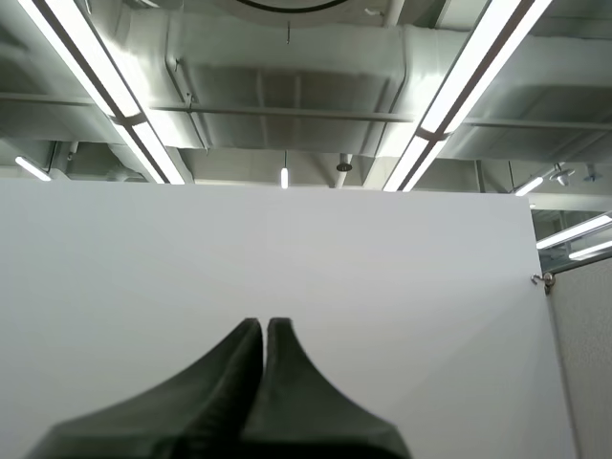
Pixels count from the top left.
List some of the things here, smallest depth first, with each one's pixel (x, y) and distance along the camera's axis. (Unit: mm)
metal clamp: [548, 279], 564 mm
white partition panel: [425, 310], 586 mm
fluorescent ceiling light: [491, 23], 1428 mm
fluorescent ceiling light: [54, 43], 1686 mm
fluorescent ceiling light: [128, 102], 2105 mm
fluorescent ceiling light: [417, 145], 2257 mm
fluorescent ceiling light: [145, 132], 2391 mm
fluorescent ceiling light: [129, 141], 2432 mm
fluorescent ceiling light: [418, 174], 2576 mm
ceiling spotlight: [561, 176], 2657 mm
ceiling spotlight: [592, 175], 2689 mm
fluorescent ceiling light: [523, 190], 2879 mm
fluorescent ceiling light: [32, 169], 3071 mm
ceiling spotlight: [344, 165], 3074 mm
fluorescent ceiling light: [574, 231], 3140 mm

